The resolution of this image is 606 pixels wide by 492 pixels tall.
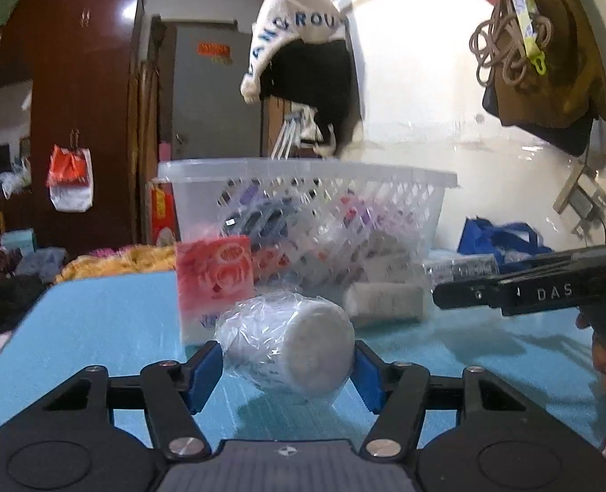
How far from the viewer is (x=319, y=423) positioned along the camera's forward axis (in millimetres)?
156

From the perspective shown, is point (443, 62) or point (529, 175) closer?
point (529, 175)

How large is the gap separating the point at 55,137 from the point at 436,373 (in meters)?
2.578

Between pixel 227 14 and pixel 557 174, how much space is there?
9.739 ft

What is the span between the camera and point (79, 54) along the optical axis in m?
1.689

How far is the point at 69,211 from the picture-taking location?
1.946 meters

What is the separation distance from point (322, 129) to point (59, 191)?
1.834 m

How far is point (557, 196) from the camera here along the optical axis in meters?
0.612

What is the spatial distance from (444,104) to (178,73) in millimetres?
2229

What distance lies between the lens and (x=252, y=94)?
4.165ft

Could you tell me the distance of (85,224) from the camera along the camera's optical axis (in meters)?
2.023

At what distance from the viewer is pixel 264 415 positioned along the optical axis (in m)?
0.160

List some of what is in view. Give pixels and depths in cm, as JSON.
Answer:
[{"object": "beige packet", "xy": [387, 301], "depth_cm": 26.8}, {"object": "white plastic-wrapped roll", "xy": [288, 346], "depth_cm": 12.0}, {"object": "blue table", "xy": [96, 338], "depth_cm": 22.0}]

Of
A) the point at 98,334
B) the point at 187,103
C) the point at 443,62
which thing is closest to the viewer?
the point at 98,334

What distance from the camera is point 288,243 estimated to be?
0.897 feet

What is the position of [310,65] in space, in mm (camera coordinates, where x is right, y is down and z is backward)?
(44, -799, -1313)

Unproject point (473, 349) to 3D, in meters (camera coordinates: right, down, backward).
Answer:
(0.137, 0.079, -0.230)

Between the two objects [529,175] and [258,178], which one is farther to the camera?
[529,175]
